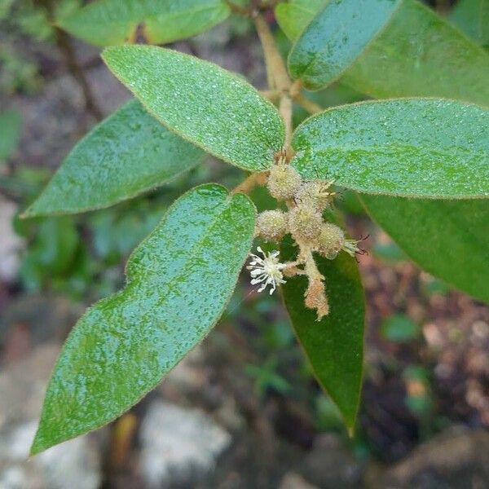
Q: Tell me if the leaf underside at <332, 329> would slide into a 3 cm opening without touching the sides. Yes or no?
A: yes
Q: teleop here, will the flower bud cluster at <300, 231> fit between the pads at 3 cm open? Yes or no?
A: yes
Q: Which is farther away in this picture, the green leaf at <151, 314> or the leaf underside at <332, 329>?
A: the leaf underside
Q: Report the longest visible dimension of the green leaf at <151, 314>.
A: about 5.4 cm
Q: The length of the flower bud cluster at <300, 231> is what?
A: about 2.8 cm
